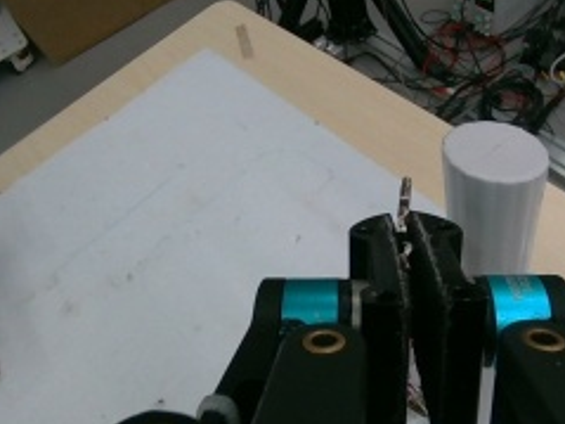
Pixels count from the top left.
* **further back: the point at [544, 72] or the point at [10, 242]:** the point at [544, 72]
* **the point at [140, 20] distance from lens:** 205.4 centimeters
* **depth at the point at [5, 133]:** 188.2 centimeters
